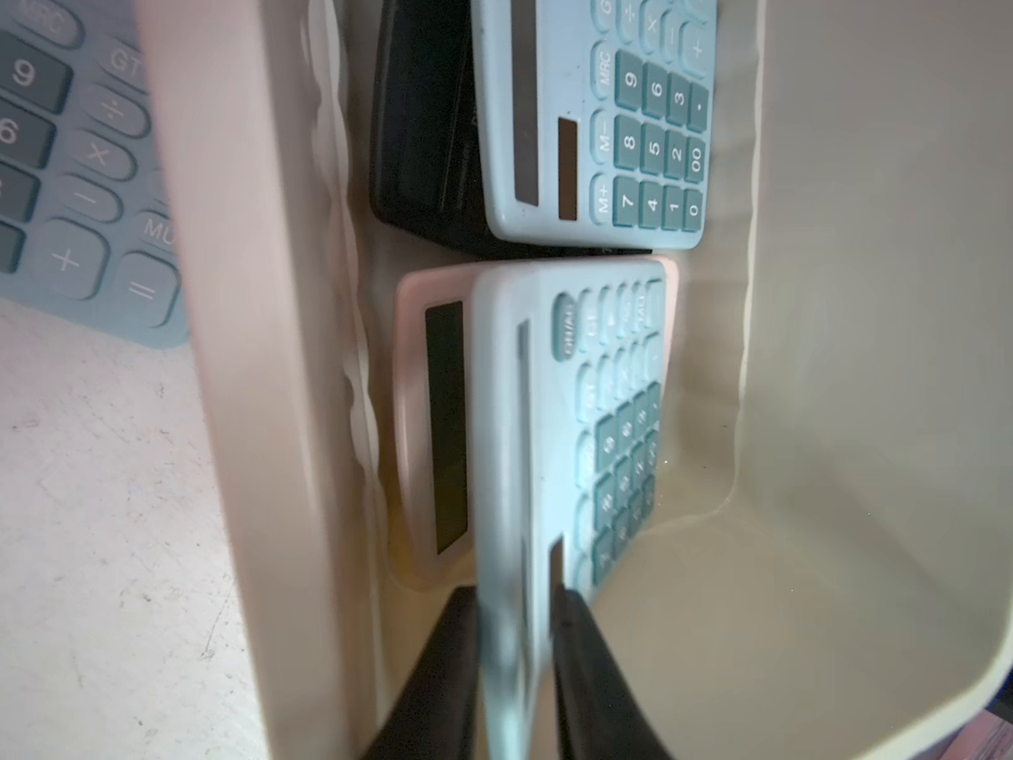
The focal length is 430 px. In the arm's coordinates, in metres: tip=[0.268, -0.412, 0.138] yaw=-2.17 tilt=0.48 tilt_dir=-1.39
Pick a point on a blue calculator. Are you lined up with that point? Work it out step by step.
Blue calculator: pixel (560, 427)
Where the gripper would land: (512, 614)
Error right in the picture ≈ 0.019 m
Error up in the picture ≈ 0.035 m
Picture right, in the arm's axes = (cos(yaw), sin(yaw)) = (cos(-2.17), sin(-2.17)) = (-0.564, -0.826)
Picture up, in the arm's axes = (-sin(yaw), cos(yaw)) = (0.826, -0.564)
Move = error right · picture right + error up · picture up = 0.019 · (-0.564, -0.826) + 0.035 · (0.826, -0.564) = (0.018, -0.035) m
New position = tip + move = (0.268, -0.412) + (0.018, -0.035) = (0.286, -0.447) m
Distance to move = √(0.018² + (-0.035)²) = 0.039 m
Lined up (within 0.02 m)? 0.039 ≥ 0.02, so no
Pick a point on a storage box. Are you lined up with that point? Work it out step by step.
Storage box: pixel (891, 329)
Where the gripper would land: (512, 614)
Error right in the picture ≈ 0.166 m
Error up in the picture ≈ 0.057 m
Picture right, in the arm's axes = (cos(yaw), sin(yaw)) = (cos(-2.17), sin(-2.17)) = (-0.564, -0.826)
Picture up, in the arm's axes = (-sin(yaw), cos(yaw)) = (0.826, -0.564)
Move = error right · picture right + error up · picture up = 0.166 · (-0.564, -0.826) + 0.057 · (0.826, -0.564) = (-0.047, -0.169) m
New position = tip + move = (0.268, -0.412) + (-0.047, -0.169) = (0.221, -0.581) m
Distance to move = √((-0.047)² + (-0.169)²) = 0.175 m
Lined up (within 0.02 m)? 0.175 ≥ 0.02, so no
